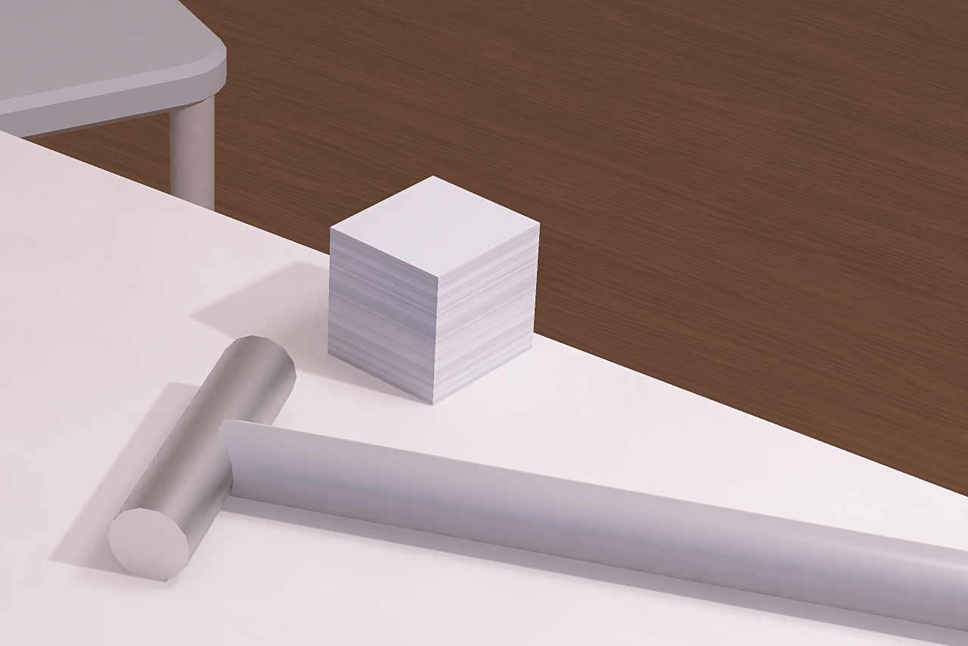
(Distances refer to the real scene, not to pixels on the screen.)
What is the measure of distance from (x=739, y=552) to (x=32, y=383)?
263 mm

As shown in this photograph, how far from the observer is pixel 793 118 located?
2828 millimetres

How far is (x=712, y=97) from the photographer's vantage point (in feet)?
9.379

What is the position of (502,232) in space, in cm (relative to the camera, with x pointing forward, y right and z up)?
(102.6, 0.6, 3.1)

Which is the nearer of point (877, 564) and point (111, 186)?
point (877, 564)

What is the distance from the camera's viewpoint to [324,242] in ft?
8.454

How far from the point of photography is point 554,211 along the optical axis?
264.5 cm

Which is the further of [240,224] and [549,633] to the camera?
[240,224]

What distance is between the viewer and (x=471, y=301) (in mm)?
1018

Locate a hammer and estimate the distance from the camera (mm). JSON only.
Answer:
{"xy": [501, 508], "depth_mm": 935}

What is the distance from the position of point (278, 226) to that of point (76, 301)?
1.527 m

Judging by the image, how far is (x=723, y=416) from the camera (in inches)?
40.38

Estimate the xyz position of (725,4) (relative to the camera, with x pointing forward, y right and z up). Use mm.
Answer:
(3050, 250, 329)

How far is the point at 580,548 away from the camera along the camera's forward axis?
93.3cm

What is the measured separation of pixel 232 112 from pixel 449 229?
70.16 inches

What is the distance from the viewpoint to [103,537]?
94.6 centimetres

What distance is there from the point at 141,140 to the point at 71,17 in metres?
0.862
